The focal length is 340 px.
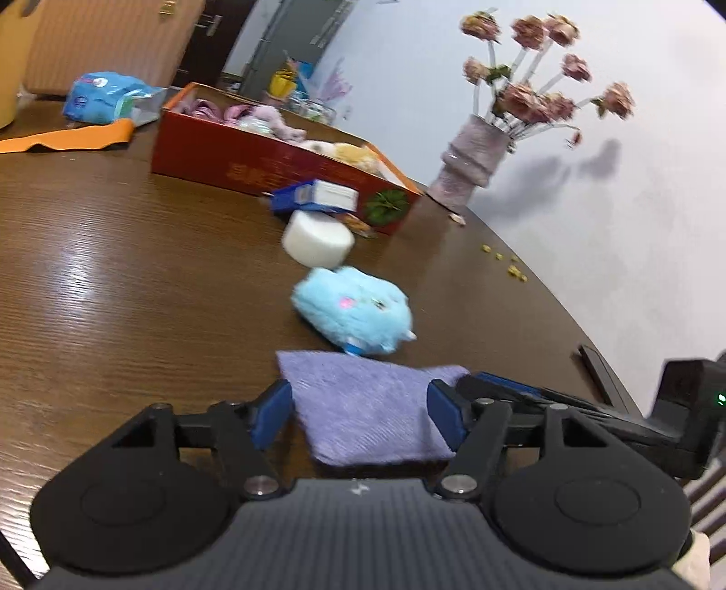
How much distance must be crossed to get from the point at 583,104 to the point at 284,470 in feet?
3.39

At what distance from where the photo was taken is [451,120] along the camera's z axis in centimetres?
113.4

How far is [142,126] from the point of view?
0.36 m

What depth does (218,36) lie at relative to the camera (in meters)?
3.07

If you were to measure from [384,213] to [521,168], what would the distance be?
663 mm

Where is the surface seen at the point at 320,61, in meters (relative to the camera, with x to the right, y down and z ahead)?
(-0.373, -2.149, 2.439)

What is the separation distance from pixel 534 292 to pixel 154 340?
67.2 cm

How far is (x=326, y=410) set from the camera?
17.6 centimetres

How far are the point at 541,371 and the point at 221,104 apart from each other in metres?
0.60

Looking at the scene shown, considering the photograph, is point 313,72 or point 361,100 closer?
point 361,100

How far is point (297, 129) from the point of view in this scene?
51.1 centimetres

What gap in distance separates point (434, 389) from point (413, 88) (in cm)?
159.7

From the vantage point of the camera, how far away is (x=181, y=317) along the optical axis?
0.623 feet

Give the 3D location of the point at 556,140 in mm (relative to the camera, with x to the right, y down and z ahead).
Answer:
(537, -448, 745)

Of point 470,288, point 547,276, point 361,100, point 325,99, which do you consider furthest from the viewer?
point 325,99

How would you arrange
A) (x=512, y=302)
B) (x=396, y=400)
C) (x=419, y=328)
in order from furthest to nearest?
(x=512, y=302) > (x=419, y=328) > (x=396, y=400)

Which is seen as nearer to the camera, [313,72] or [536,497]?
[536,497]

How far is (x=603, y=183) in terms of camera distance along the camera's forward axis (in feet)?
2.08

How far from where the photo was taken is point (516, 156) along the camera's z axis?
2.827 ft

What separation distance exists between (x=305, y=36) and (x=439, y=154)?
7.269ft

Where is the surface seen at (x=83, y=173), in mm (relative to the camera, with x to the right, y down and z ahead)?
(-274, -127, 230)

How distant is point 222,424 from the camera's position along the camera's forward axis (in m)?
0.09

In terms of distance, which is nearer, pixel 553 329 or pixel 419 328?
pixel 419 328
